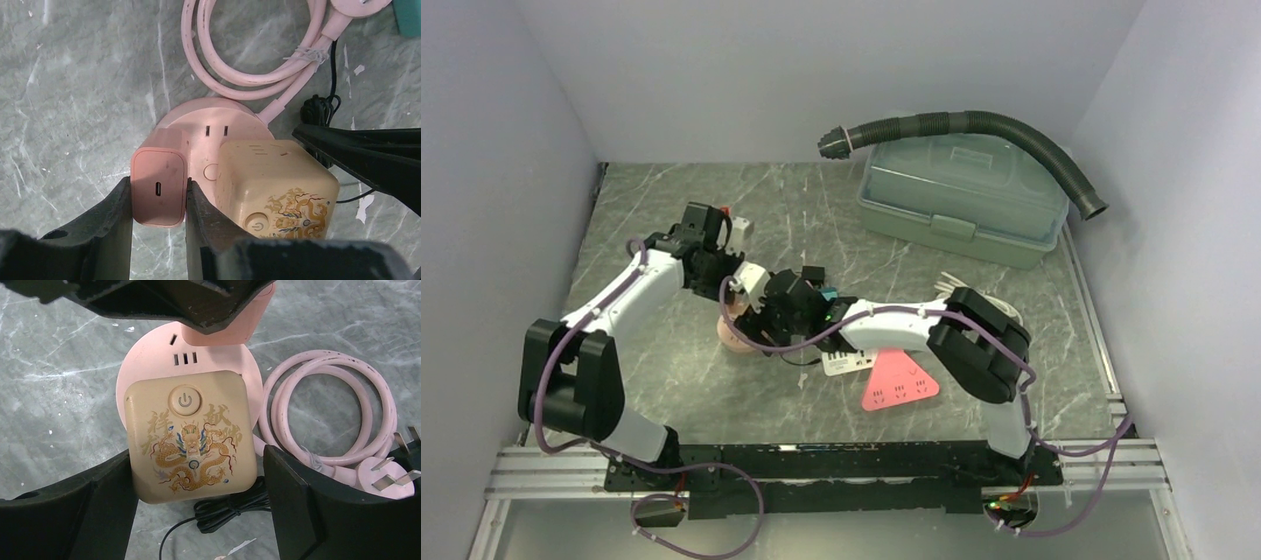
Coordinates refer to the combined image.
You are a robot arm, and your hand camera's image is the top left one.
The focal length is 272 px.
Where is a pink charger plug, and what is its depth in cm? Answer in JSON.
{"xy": [159, 199], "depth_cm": 13.1}
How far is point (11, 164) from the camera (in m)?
0.229
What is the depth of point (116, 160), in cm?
23.0
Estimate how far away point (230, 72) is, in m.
0.190
